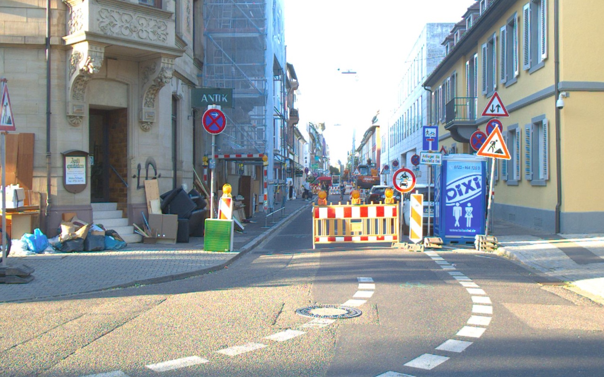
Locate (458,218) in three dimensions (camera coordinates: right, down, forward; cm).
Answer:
(410, 74, 1682)

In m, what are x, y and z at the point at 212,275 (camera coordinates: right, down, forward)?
(-1.55, 1.45, 11.33)

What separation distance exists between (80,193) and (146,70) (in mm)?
3384

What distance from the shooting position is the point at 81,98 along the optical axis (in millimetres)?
15207

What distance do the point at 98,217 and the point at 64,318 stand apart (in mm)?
8999

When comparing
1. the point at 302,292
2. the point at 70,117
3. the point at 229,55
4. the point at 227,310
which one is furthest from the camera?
the point at 229,55

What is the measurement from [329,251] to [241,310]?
7.28 metres

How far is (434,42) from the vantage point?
4555 cm

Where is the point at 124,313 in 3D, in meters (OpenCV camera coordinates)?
(-2.13, 1.43, 7.85)

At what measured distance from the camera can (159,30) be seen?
1584 centimetres

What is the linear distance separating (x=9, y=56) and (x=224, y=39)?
9348 mm

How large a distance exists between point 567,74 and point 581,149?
6.84 feet

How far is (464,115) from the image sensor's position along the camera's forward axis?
107 feet

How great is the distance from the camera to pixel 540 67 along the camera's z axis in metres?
20.0

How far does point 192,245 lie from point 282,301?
7.78m

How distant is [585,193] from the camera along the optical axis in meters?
18.1

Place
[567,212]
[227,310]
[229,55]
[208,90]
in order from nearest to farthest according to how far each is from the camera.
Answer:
1. [227,310]
2. [567,212]
3. [208,90]
4. [229,55]

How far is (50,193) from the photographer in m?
15.0

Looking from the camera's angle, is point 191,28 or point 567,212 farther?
point 191,28

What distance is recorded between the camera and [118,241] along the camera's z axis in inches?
579

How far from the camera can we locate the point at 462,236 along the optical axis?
1676cm

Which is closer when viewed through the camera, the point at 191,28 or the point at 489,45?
the point at 191,28
